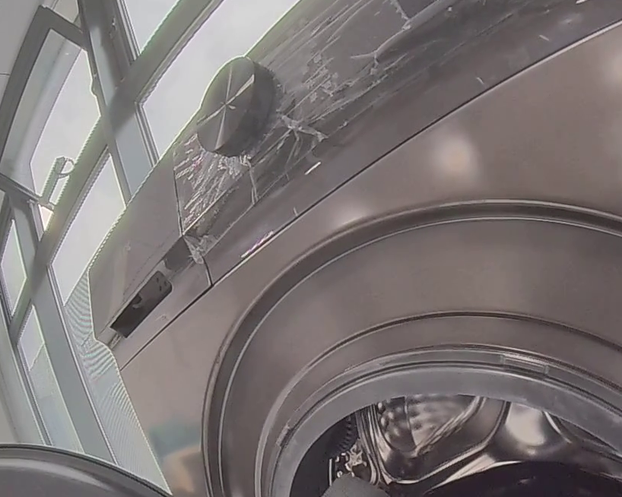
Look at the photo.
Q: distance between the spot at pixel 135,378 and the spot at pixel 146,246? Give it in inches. Roughly 5.6 in in a straight line.
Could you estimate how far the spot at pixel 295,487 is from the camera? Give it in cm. Somewhere near 24.9 cm.
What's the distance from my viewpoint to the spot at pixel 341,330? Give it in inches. I'd estimate 8.7 in.
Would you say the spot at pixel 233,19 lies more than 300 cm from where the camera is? No.
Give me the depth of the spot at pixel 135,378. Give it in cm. It's about 36.1 cm away.
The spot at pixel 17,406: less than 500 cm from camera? Yes.
